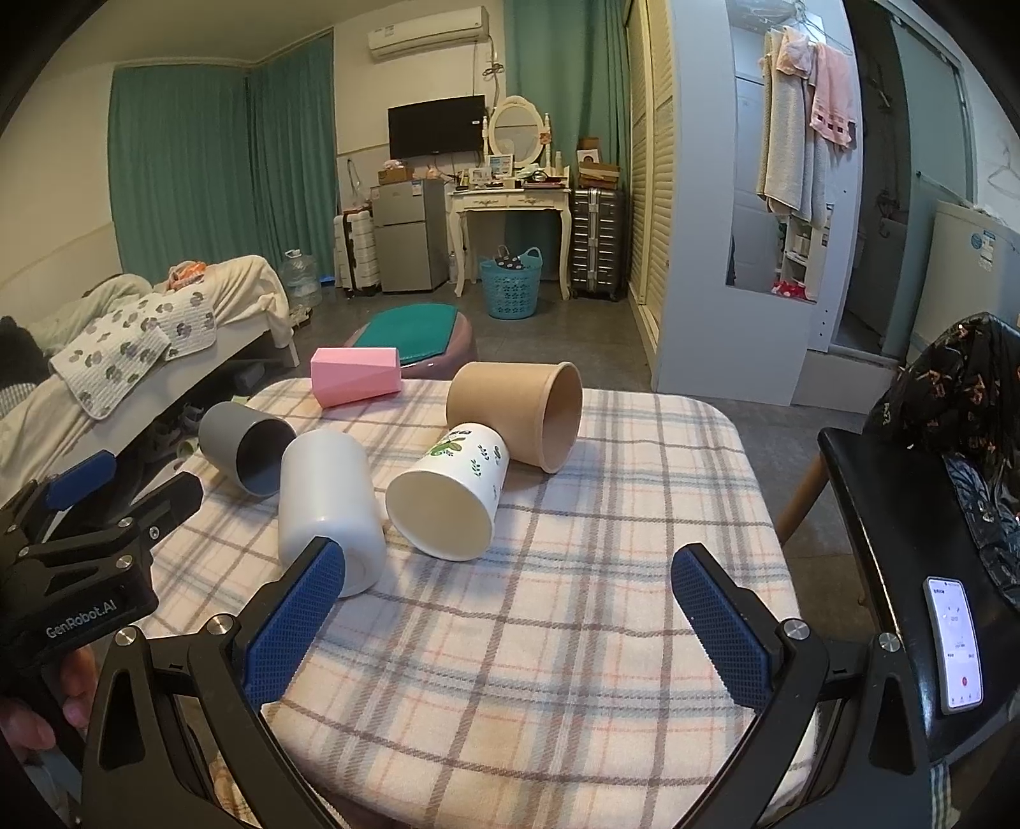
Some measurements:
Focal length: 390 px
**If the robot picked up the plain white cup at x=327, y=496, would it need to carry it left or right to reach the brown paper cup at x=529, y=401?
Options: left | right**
right

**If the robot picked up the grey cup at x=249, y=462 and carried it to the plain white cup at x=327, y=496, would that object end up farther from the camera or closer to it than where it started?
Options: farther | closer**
closer

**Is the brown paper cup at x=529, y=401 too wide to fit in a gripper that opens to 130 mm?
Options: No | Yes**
No

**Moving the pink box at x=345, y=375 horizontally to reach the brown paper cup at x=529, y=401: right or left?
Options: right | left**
right

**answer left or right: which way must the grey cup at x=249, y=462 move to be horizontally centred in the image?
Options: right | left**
right

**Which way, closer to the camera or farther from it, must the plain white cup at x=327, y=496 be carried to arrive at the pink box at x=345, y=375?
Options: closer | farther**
farther

